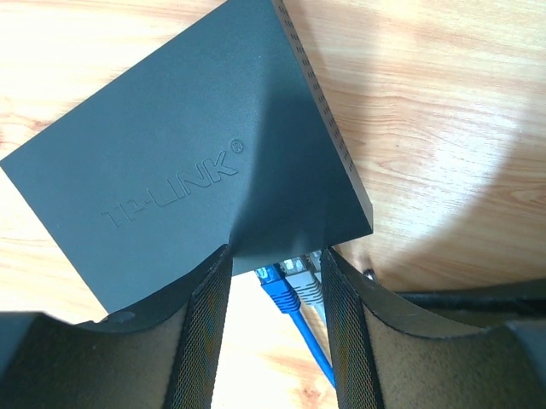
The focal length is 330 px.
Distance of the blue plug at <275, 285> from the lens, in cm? 16.4 cm
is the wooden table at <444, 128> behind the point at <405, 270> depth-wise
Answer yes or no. No
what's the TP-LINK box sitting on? It's sitting on a light wood-grain surface.
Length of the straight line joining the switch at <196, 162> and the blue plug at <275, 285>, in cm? 7.1 cm
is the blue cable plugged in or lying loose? It looks plugged in, with its connector up against the edge of the dark box.
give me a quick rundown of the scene A dark TP-LINK box lies on a light wood-grain surface, with a blue cable and a grey one at its near edge. Two black ribbed gripper fingers reach in from the bottom of the view, either side of the grey connectors. Something long and black is at the lower right, partly hidden by the gripper.
